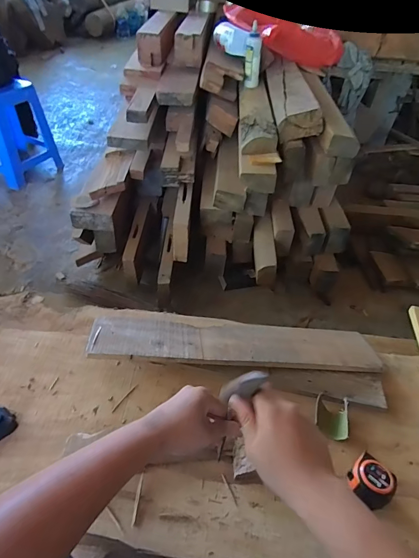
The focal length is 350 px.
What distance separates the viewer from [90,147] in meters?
2.120

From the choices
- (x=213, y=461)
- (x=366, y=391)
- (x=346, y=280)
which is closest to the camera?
(x=213, y=461)

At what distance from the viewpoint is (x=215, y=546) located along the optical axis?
0.496 meters

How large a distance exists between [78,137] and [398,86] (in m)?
1.858

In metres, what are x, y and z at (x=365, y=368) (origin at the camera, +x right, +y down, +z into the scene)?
(0.317, 0.181, 0.712)

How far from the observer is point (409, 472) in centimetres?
58.7

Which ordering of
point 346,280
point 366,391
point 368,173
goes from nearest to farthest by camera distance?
point 366,391, point 346,280, point 368,173

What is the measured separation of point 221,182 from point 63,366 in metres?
0.811

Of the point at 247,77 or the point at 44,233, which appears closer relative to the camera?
the point at 247,77

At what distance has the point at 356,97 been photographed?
62.63 inches

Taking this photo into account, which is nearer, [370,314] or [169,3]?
[370,314]

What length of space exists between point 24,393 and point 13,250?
3.495 ft

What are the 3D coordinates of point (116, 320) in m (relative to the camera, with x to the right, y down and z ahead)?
(-0.194, 0.087, 0.733)

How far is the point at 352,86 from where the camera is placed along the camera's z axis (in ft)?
5.113

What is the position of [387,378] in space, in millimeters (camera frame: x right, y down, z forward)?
(375, 210, 742)

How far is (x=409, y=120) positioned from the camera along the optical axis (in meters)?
2.282

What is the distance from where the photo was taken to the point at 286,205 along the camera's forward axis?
1.314 meters

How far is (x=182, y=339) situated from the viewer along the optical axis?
0.709 meters

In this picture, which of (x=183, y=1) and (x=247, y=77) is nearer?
(x=247, y=77)

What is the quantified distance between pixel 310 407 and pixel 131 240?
930 millimetres

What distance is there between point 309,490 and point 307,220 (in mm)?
1066

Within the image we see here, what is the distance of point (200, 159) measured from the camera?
140.5 cm

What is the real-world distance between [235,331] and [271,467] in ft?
1.321
